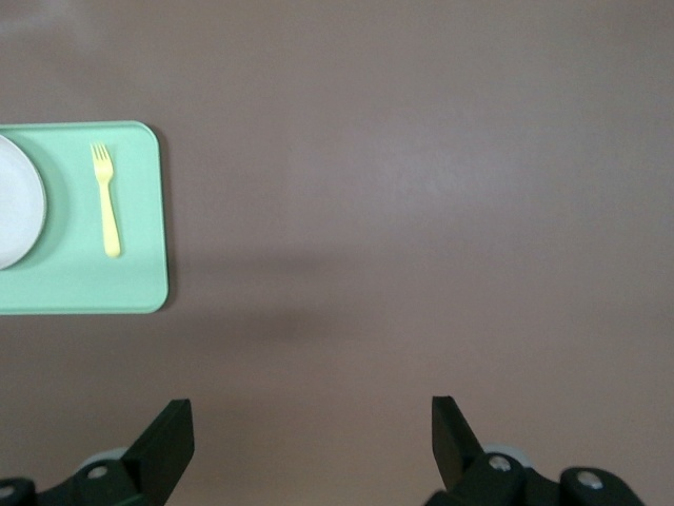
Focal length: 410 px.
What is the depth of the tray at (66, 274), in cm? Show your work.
True size ≈ 26.7 cm
Opposite edges: (82, 124), (84, 312)
Apparent size = √((84 - 82)² + (312 - 124)²) = 188 px
Distance from the camera = focal length · true size / apparent size = 410 · 26.7 / 188 = 58.2 cm
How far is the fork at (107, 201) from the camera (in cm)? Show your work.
True size ≈ 15.7 cm
Opposite edges: (100, 143), (115, 256)
Apparent size = √((115 - 100)² + (256 - 143)²) = 114 px
Distance from the camera = focal length · true size / apparent size = 410 · 15.7 / 114 = 56.5 cm
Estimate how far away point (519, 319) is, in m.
0.565
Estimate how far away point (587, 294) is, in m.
0.557
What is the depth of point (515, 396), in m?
0.577
